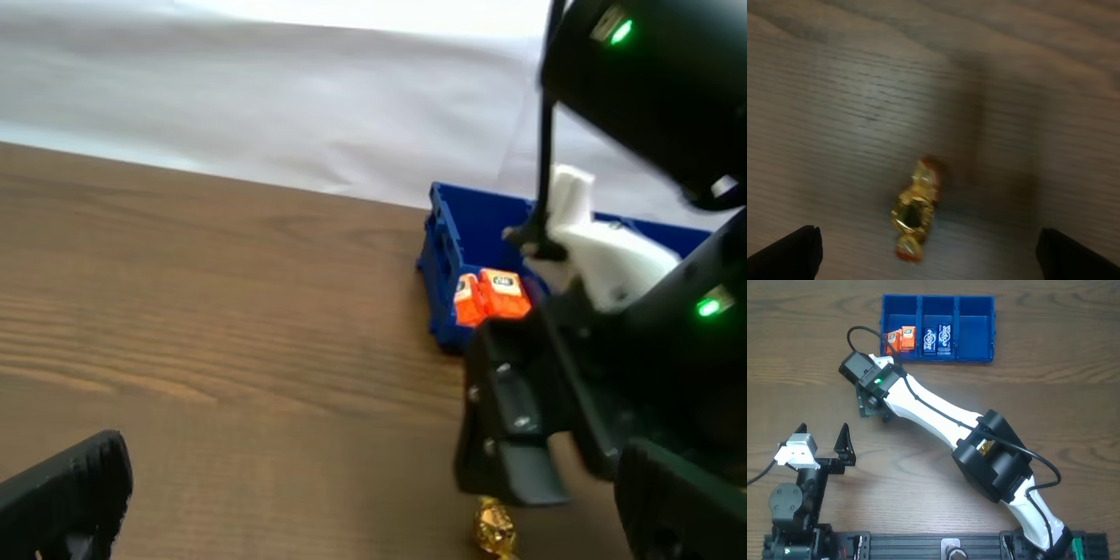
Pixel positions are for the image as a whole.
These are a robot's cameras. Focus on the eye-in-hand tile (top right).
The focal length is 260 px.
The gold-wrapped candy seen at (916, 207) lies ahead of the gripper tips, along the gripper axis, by 0.027 m.
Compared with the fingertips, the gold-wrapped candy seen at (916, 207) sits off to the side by 0.009 m to the left.
